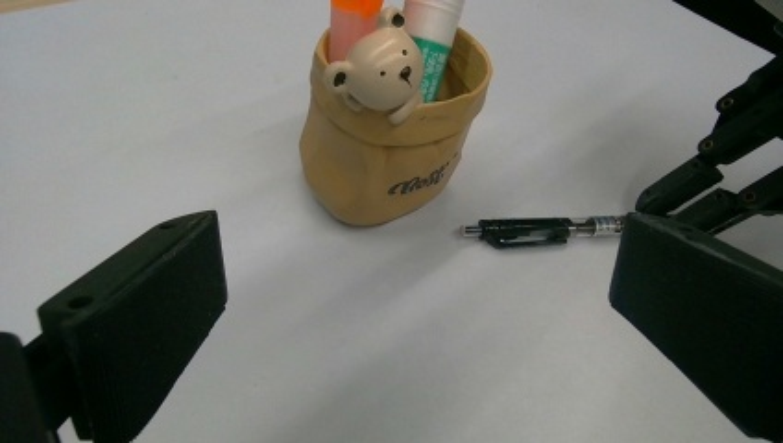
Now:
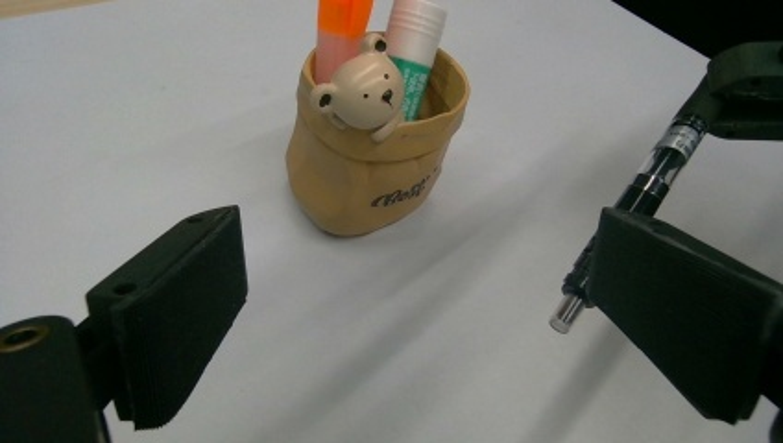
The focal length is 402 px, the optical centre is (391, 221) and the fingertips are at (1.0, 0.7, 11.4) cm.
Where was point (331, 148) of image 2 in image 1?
[346, 132]
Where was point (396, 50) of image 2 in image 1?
[413, 28]
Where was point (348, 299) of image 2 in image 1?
[363, 292]
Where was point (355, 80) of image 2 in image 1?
[371, 57]
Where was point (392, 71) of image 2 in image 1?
[410, 46]
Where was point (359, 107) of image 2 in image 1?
[375, 86]
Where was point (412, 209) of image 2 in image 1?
[431, 197]
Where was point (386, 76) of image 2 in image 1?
[405, 52]
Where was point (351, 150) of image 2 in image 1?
[367, 133]
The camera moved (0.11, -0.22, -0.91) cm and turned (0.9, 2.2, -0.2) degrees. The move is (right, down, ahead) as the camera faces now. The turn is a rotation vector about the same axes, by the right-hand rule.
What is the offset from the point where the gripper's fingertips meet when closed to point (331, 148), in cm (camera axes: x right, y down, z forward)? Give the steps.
Same point in image 1: (346, 132)
Lens distortion: small
With the camera's turn undone = (346, 132) rotated by (-0.9, -2.2, 0.2) degrees = (331, 138)
Parallax in y = 138 - 148 = -10 px
Pixels from centre = 138 - 221 = -83 px
Depth = (focal length * move down - pixels from centre * move ahead) / parallax = (402 * (-0.22) - (-83) * (-0.91)) / (-10) = (-88.44 - 75.53) / (-10) = -163.97 / (-10) = 16.4 cm
Right of the camera = (x - centre x) * depth / focal length = (331 - 391) * 16.4 / 402 = -2.4 cm
Down from the camera = (y - centre y) * depth / focal length = (148 - 221) * 16.4 / 402 = -3.0 cm
Offset = (right, down, depth) - fingertips = (-2.4, -3.0, 16.4) - (1.0, 0.7, 11.4) = (-3.4, -3.7, 5.0) cm
Would the fingertips close on that exact spot? no
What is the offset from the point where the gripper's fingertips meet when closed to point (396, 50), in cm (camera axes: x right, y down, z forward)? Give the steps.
Same point in image 1: (413, 28)
Lens distortion: small
With the camera's turn undone = (413, 28) rotated by (-0.9, -2.2, 0.2) degrees = (398, 36)
Parallax in y = 36 - 50 = -14 px
Pixels from centre = 36 - 221 = -185 px
Depth = (focal length * move down - pixels from centre * move ahead) / parallax = (402 * (-0.22) - (-185) * (-0.91)) / (-14) = (-88.44 - 168.35) / (-14) = -256.79 / (-14) = 18.3 cm
Right of the camera = (x - centre x) * depth / focal length = (396 - 391) * 18.3 / 402 = 0.2 cm
Down from the camera = (y - centre y) * depth / focal length = (50 - 221) * 18.3 / 402 = -7.8 cm
Offset = (right, down, depth) - fingertips = (0.2, -7.8, 18.3) - (1.0, 0.7, 11.4) = (-0.8, -8.5, 6.9) cm
Would the fingertips close on that exact spot? no
